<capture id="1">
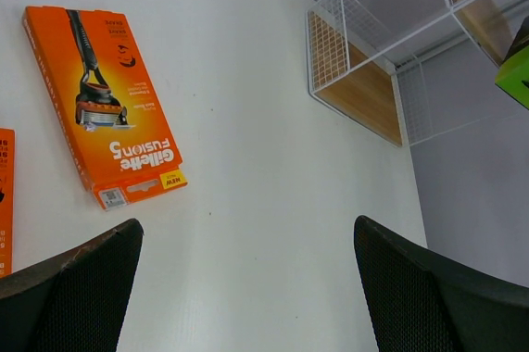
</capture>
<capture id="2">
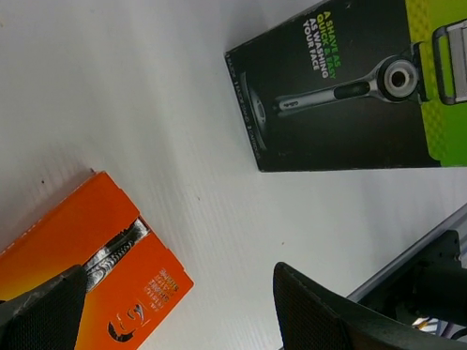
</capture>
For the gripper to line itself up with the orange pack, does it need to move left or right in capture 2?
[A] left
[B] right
[A]
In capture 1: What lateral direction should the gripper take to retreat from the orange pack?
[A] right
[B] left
[A]
